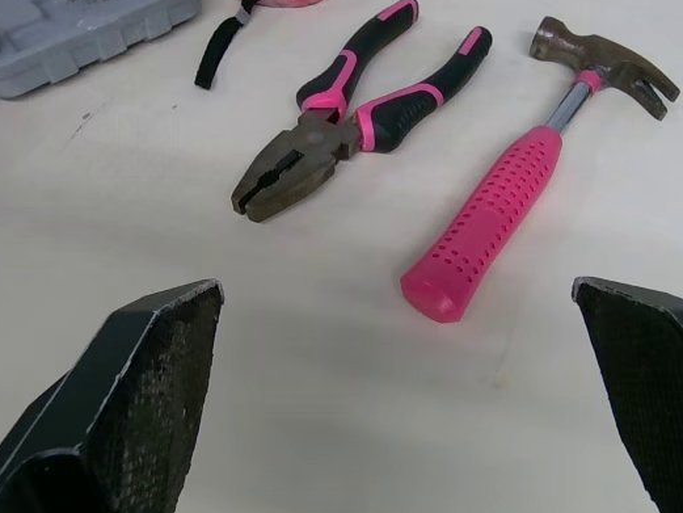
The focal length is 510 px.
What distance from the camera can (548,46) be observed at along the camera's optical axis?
0.260 m

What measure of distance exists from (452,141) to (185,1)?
6.19 inches

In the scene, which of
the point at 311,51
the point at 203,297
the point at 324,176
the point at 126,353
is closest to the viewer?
the point at 126,353

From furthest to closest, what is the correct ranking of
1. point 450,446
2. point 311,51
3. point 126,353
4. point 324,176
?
point 311,51
point 324,176
point 450,446
point 126,353

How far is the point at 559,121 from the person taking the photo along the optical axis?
0.754ft

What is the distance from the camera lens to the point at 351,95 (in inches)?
9.29

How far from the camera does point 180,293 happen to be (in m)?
0.086

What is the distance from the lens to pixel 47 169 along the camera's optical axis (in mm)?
207

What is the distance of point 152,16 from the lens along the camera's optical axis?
0.256m

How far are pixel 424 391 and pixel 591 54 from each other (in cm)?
19.9

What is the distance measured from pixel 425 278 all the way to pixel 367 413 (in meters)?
0.049

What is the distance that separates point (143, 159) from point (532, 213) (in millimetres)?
161

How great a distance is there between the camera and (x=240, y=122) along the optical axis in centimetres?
22.6

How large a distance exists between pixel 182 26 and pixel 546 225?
209 millimetres

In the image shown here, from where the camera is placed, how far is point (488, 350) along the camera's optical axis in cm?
16.9

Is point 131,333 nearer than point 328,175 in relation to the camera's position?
Yes

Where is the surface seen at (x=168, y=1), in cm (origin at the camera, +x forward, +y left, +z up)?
(25.8, 8.7, 12.8)

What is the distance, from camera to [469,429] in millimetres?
151

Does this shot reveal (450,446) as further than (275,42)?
No

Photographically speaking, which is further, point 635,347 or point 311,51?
point 311,51

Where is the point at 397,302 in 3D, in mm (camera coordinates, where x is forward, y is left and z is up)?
(179, -19, -16)

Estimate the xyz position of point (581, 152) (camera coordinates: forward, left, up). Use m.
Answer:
(0.226, -0.107, 0.046)

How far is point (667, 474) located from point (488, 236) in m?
0.121
